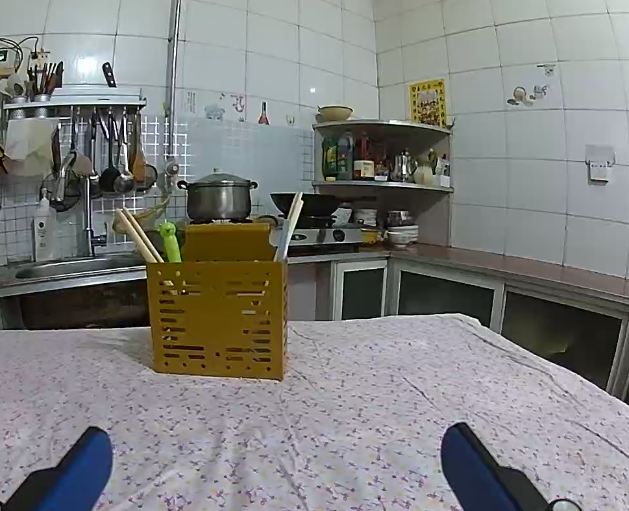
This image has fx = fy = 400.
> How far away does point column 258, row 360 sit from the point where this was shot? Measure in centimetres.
About 42.7 centimetres.
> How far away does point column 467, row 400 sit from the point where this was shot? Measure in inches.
About 14.6 inches.
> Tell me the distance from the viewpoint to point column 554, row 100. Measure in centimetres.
About 158.4 centimetres.
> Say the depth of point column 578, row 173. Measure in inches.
About 60.7 inches.
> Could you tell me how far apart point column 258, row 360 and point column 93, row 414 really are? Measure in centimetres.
About 18.9 centimetres.
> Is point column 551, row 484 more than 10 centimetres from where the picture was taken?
Yes.
